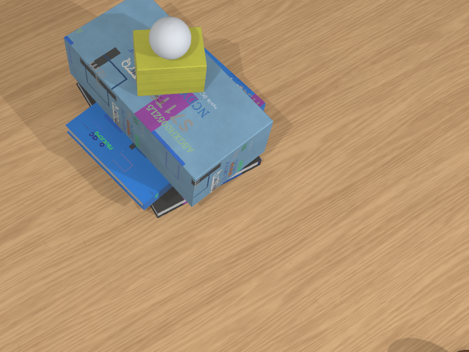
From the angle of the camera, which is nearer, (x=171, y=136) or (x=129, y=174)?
(x=171, y=136)

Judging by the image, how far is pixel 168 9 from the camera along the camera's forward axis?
3.195ft

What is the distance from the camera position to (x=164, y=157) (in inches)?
30.96

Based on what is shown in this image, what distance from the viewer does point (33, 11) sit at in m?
0.951

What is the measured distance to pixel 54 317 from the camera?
0.783m

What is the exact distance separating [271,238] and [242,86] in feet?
0.628

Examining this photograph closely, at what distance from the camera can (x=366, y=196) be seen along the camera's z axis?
88.4cm

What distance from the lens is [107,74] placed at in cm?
79.5

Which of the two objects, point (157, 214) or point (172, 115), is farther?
point (157, 214)

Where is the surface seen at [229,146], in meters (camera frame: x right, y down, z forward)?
(-0.005, -0.032, 0.772)

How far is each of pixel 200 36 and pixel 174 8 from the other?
227 mm

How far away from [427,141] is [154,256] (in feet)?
1.236

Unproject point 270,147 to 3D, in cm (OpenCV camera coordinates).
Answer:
(4.5, -3.6, 90.0)

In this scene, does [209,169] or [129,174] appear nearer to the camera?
[209,169]

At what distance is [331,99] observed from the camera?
3.079 feet

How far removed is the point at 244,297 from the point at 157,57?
0.922ft

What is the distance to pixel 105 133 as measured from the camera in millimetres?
847
